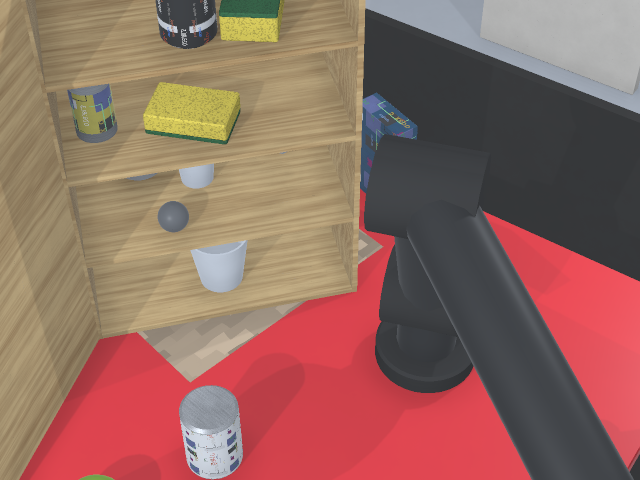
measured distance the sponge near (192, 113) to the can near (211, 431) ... 1.3 feet
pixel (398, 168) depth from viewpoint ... 3.8 feet
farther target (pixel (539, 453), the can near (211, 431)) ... the can near (211, 431)
